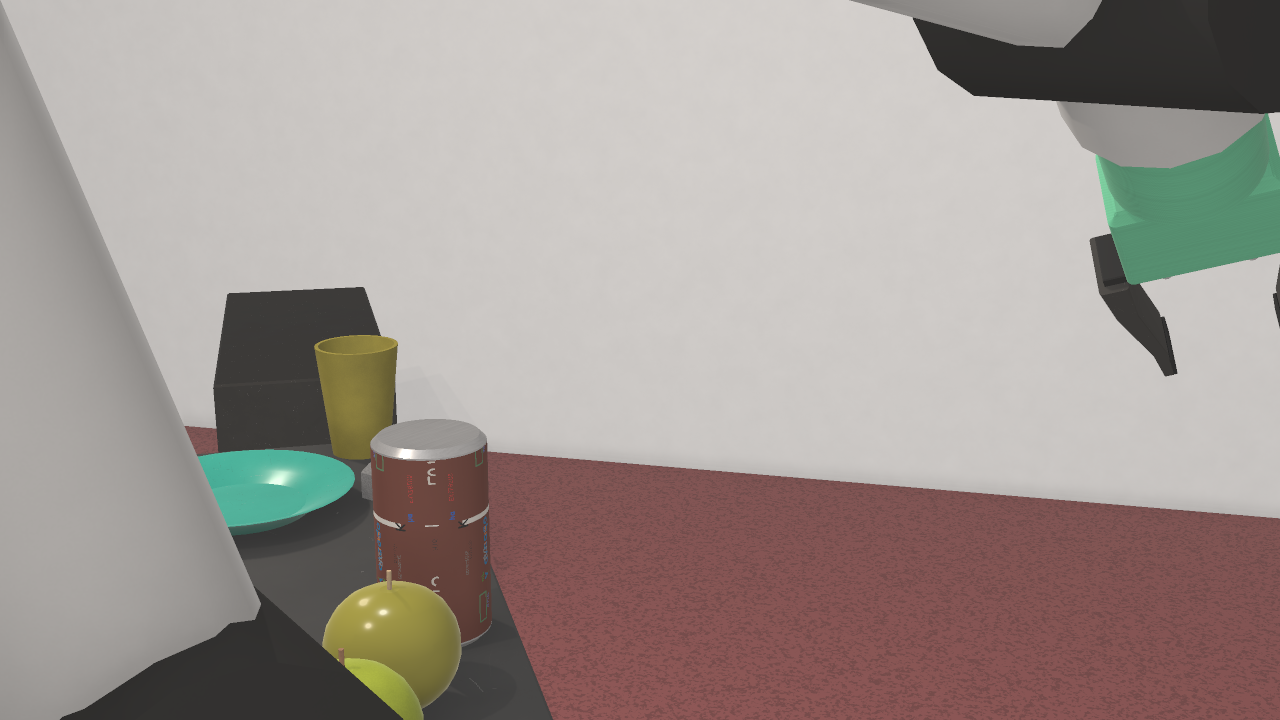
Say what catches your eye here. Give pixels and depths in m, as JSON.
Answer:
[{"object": "cup", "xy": [357, 390], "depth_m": 1.072}]

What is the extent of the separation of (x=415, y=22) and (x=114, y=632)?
3.308 meters

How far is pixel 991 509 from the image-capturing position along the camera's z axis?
10.747 feet

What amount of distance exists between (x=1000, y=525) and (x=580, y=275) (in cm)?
123.2

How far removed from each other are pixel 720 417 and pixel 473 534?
9.082ft

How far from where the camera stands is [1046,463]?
332.9 cm

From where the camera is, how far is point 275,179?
11.976 feet

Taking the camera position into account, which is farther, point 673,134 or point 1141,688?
point 673,134

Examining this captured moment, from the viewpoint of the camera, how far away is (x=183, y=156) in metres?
3.701

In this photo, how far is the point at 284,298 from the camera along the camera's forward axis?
2834 mm

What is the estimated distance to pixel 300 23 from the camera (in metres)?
3.522

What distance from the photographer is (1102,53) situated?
0.399m

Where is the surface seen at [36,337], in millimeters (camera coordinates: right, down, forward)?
(-128, -5, 283)

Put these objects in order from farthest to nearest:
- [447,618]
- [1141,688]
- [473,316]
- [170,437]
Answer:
[473,316]
[1141,688]
[447,618]
[170,437]

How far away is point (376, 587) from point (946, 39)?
1.355 ft

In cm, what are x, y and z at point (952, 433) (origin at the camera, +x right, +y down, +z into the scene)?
(78.9, 18.6, 336.8)

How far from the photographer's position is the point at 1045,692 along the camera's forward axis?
7.847 feet

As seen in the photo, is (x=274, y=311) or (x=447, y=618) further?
(x=274, y=311)
